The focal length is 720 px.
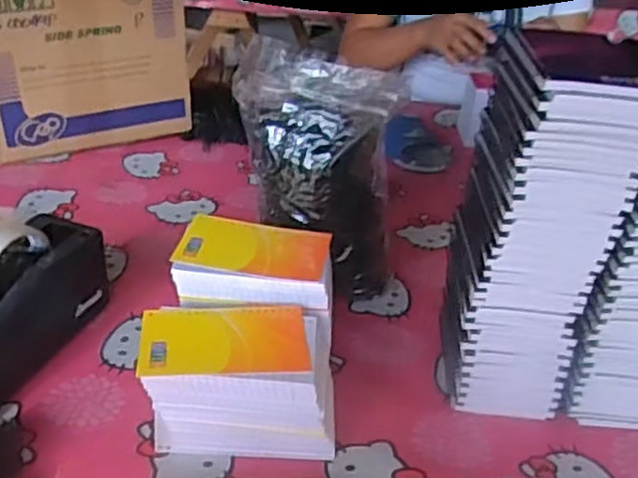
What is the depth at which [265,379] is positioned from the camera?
1.779 ft

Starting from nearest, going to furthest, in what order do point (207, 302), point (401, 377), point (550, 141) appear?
1. point (550, 141)
2. point (207, 302)
3. point (401, 377)

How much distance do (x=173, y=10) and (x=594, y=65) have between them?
173.4cm

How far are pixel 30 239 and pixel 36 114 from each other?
1.268 feet

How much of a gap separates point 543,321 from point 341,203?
0.221m

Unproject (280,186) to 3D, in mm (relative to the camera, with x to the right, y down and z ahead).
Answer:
(-37, -49, 682)

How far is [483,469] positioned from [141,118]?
0.722 metres

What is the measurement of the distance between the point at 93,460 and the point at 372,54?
100.0cm

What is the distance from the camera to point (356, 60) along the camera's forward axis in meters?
1.402

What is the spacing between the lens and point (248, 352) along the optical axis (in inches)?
22.06

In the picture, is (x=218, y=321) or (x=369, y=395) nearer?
(x=218, y=321)

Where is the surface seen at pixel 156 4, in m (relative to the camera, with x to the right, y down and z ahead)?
(-0.226, -0.327, 0.998)

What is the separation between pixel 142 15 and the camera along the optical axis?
0.996 m

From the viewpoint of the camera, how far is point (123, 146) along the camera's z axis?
1074 mm

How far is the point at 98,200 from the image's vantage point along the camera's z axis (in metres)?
0.938

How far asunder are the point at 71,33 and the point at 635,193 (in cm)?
75.6

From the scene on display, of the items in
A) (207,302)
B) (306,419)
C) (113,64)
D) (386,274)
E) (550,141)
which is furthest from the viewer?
(113,64)

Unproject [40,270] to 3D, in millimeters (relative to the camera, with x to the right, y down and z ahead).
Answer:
(-250, 28, 642)

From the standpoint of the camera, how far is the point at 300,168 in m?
0.667

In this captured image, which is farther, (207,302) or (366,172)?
(366,172)

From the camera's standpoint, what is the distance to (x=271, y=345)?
22.46 inches

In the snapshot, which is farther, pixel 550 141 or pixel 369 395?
pixel 369 395

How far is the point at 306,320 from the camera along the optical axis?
1.969 ft
